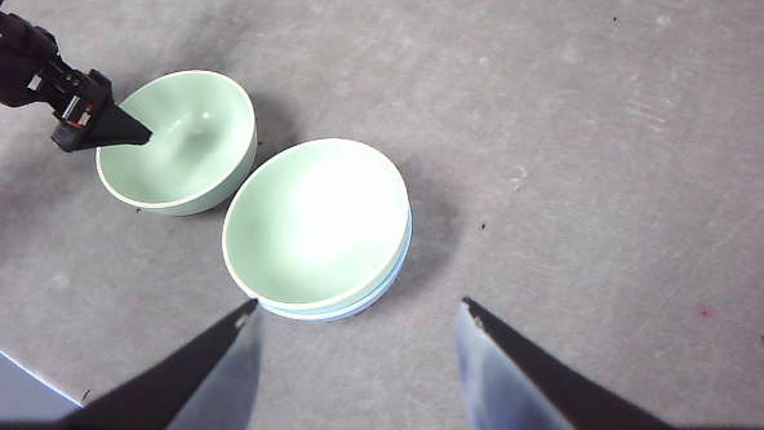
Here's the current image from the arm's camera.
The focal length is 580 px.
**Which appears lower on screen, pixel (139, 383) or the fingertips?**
pixel (139, 383)

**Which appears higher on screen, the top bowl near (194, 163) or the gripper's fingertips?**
the top bowl near (194, 163)

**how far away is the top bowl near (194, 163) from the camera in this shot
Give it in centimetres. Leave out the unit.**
52.1

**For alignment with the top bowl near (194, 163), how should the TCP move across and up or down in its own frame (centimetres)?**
left by 14.8, then down by 8.5

